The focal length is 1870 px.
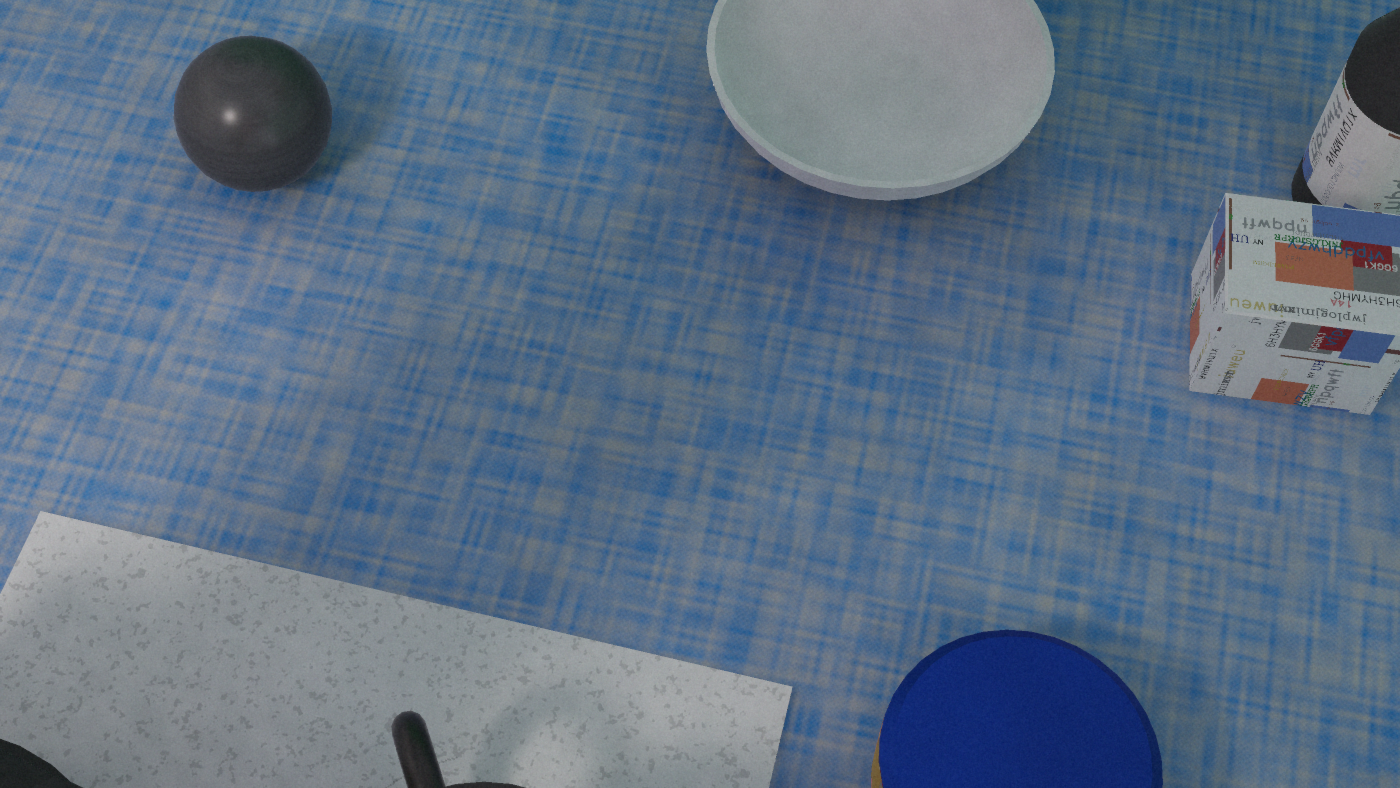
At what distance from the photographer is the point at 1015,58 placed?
28.38 inches

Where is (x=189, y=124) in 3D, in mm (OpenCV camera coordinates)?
(-182, -96, 668)

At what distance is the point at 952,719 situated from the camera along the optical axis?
56.3 centimetres

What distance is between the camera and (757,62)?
72.8cm

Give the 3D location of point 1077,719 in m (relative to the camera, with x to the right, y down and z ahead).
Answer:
(0.114, 0.098, 0.564)

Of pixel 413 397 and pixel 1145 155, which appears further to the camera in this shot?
pixel 1145 155

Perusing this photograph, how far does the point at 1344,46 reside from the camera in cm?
75.2

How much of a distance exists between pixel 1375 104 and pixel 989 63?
15.0 cm

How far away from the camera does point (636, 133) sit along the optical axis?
28.46 inches

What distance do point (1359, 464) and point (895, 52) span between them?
0.782 ft

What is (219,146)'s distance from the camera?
2.182ft

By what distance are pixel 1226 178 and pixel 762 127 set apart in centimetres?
17.9

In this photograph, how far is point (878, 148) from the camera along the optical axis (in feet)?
2.35

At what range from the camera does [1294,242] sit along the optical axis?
2.091ft

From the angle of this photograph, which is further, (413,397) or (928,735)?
(413,397)

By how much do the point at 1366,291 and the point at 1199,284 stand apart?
0.06m
